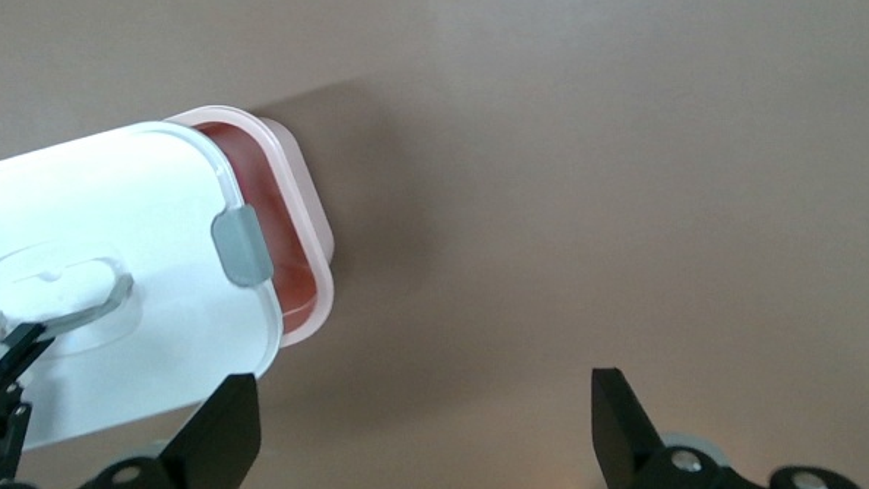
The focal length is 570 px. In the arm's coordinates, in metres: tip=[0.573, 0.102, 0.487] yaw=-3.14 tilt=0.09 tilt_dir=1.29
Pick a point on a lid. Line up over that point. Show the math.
Lid: pixel (98, 210)
Going straight down, the gripper lands at: (460, 140)
Error right in the picture ~ -0.300 m
Error up in the picture ~ -0.029 m
Picture right, in the arm's axes = (cos(yaw), sin(yaw)) = (cos(-3.14), sin(-3.14)) = (-1.000, -0.002)
Picture up, in the arm's axes = (-sin(yaw), cos(yaw)) = (0.002, -1.000)
Move = error right * picture right + error up * picture up = -0.300 * (-1.000, -0.002) + (-0.029) * (0.002, -1.000) = (0.300, 0.030) m
Target = tip + move = (0.573, 0.102) + (0.300, 0.030) = (0.873, 0.132) m
Distance to move = sqrt(0.300**2 + 0.030**2) = 0.301 m
Lined up before the move (within 0.02 m)? 0.301 >= 0.02, so no
